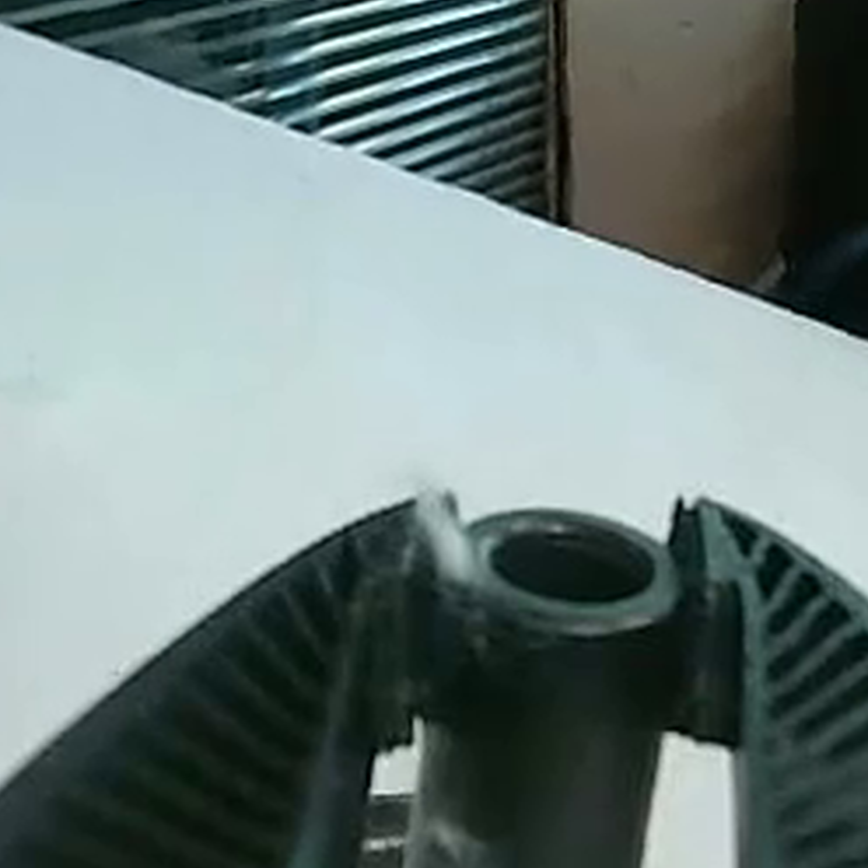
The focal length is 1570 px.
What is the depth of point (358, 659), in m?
0.11
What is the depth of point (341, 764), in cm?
10.2
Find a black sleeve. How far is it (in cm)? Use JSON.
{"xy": [540, 789], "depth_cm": 12.1}
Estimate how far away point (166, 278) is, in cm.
48.5
